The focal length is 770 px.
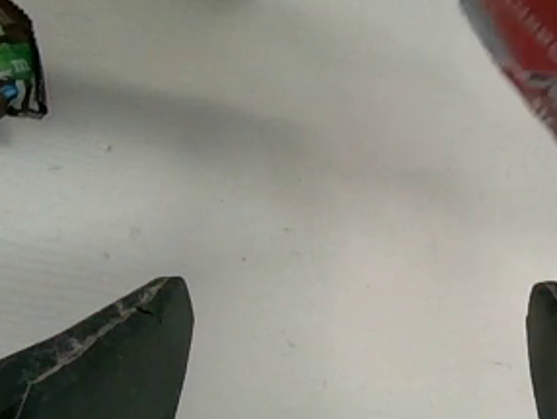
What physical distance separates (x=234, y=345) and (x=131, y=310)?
300 millimetres

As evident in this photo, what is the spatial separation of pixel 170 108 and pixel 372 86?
0.550 ft

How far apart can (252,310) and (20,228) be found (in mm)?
131

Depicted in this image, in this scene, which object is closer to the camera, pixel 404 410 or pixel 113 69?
pixel 113 69

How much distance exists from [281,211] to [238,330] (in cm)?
7.9

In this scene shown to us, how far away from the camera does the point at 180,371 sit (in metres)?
0.150

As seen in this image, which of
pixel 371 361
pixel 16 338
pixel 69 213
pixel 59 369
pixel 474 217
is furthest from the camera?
pixel 474 217

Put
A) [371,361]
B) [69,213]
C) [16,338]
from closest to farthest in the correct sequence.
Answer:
[16,338]
[69,213]
[371,361]

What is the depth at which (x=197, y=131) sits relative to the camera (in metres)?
0.438

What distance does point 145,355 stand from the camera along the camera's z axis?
0.128 metres

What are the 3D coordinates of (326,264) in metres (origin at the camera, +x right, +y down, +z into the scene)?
(0.030, 0.034, 0.474)

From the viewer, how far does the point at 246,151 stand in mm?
456

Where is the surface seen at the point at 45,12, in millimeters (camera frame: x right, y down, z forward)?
(-115, -98, 399)

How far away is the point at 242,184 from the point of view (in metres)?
0.450

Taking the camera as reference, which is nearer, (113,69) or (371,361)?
(113,69)

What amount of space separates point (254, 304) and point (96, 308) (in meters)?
0.092

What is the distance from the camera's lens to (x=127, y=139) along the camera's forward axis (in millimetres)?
411

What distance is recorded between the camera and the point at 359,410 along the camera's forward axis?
18.25 inches

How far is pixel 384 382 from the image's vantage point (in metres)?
0.481

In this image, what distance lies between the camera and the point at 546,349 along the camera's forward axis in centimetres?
12.7

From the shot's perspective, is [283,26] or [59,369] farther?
[283,26]

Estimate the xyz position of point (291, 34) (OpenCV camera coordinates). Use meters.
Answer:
(0.009, -0.114, 0.501)

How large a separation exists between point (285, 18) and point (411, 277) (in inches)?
7.56
